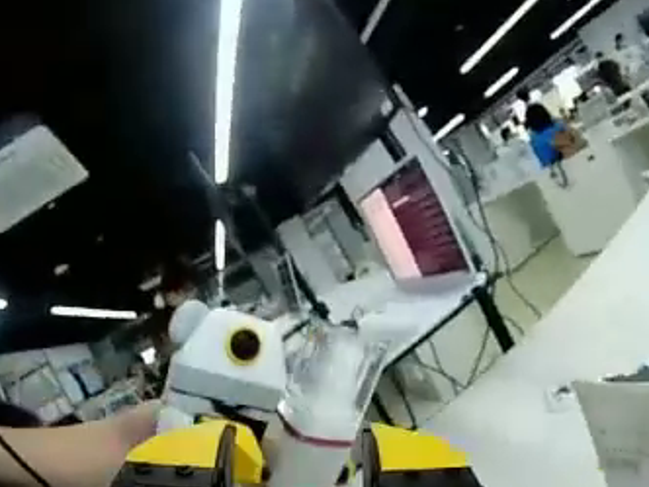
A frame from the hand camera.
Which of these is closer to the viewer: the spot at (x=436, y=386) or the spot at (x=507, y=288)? The spot at (x=436, y=386).
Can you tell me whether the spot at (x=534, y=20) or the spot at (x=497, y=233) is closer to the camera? The spot at (x=497, y=233).
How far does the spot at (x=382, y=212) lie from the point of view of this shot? 0.91 meters.
